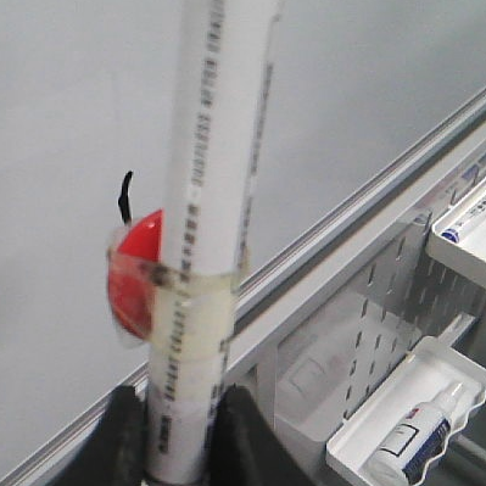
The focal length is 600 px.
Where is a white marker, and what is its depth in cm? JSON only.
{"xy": [225, 28], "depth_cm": 7.6}
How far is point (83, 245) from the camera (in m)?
0.22
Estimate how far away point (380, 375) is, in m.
0.64
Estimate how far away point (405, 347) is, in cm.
65.4
